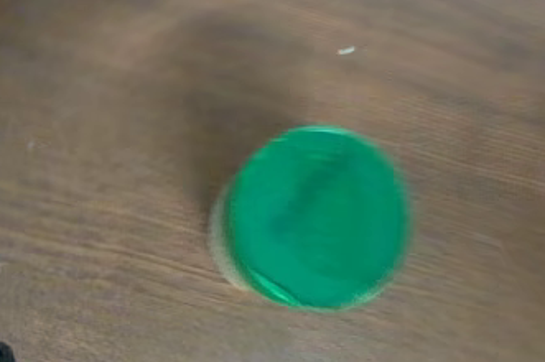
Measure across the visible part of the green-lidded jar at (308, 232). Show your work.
Actual span: about 6.4 cm
Edge pixels: (308, 127), (308, 306)
Span in the image = 306 - 127 = 179 px
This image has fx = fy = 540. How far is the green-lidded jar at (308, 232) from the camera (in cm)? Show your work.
Distance from the camera = focal length * actual span / span in the image = 540 * 6.4 / 179 = 19.3 cm
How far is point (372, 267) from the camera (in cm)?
19.2
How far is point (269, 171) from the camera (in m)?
0.191
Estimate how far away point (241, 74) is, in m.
0.279
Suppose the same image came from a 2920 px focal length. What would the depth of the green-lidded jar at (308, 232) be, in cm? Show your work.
Distance from the camera = focal length * actual span / span in the image = 2920 * 6.4 / 179 = 104.4 cm
